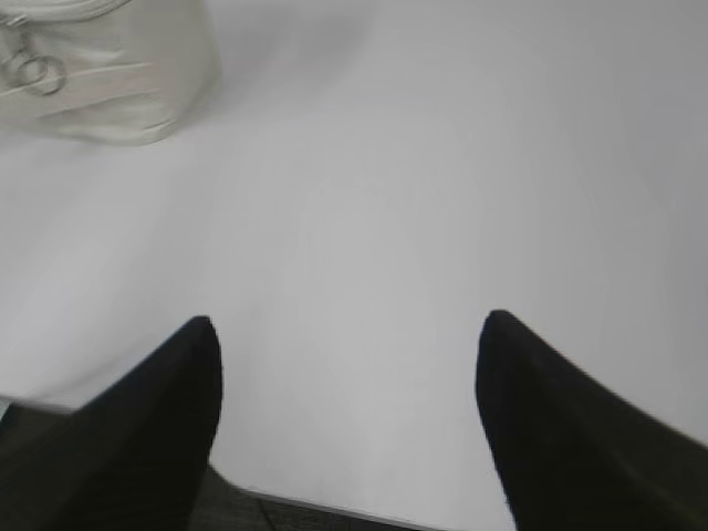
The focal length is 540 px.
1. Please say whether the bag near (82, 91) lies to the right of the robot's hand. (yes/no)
No
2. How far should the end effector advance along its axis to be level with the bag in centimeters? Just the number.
32.2
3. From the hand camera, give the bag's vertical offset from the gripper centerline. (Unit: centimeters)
up: 1.0
